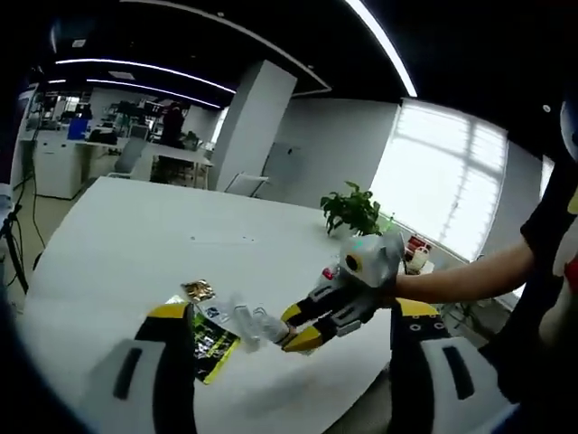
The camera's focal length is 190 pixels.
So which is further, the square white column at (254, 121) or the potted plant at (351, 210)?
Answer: square white column
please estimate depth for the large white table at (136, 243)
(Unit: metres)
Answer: 0.39
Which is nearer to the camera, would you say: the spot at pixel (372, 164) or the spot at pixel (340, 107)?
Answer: spot at pixel (372, 164)
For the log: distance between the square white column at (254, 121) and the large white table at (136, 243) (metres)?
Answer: 2.80
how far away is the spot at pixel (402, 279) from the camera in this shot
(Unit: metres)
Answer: 0.25
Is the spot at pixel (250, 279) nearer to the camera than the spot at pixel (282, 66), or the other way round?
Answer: spot at pixel (250, 279)
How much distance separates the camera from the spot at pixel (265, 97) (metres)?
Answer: 2.60
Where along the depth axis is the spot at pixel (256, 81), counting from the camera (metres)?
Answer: 2.37
